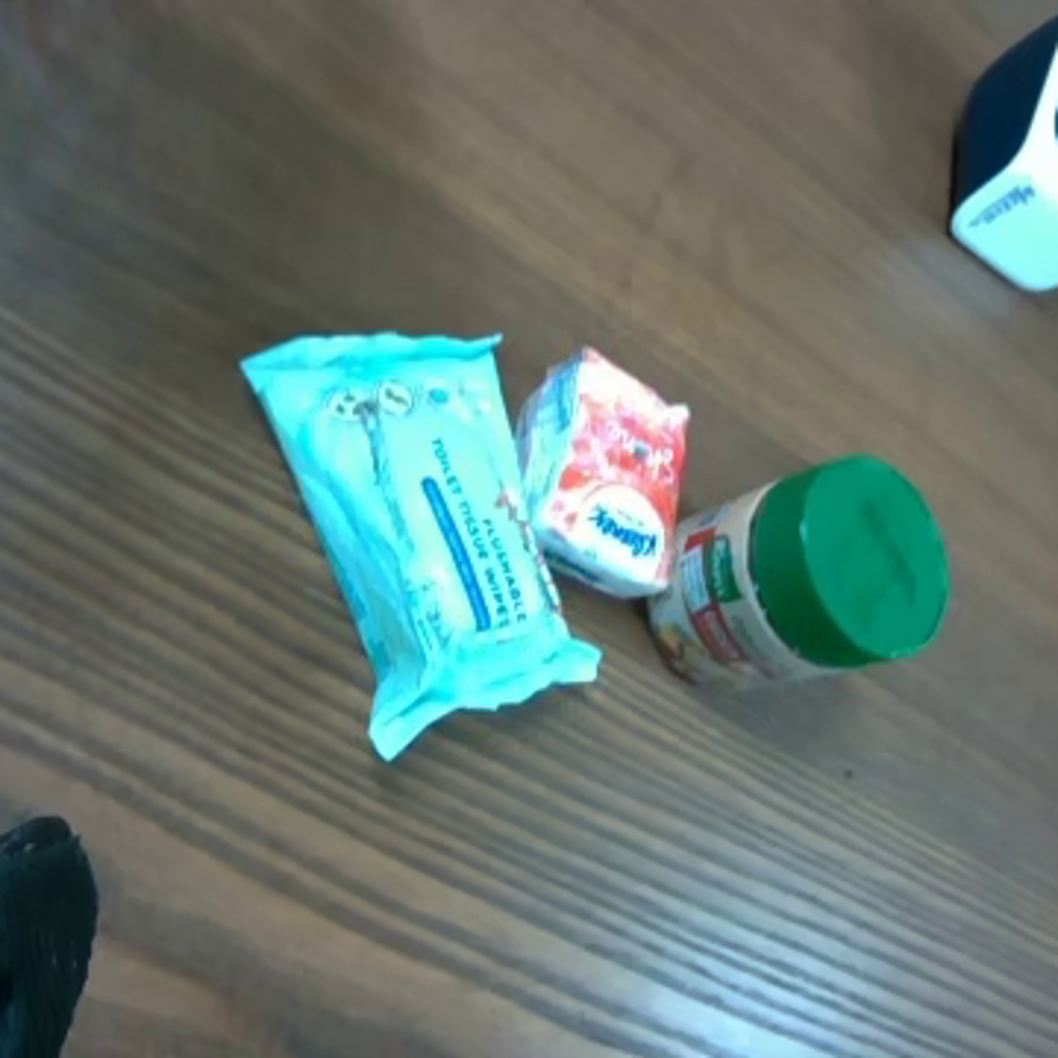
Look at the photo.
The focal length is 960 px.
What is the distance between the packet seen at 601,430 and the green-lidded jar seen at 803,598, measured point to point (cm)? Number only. 8.7
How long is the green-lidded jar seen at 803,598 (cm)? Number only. 9.9
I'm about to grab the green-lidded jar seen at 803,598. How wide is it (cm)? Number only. 6.1
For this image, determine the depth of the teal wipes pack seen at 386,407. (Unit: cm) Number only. 28.4
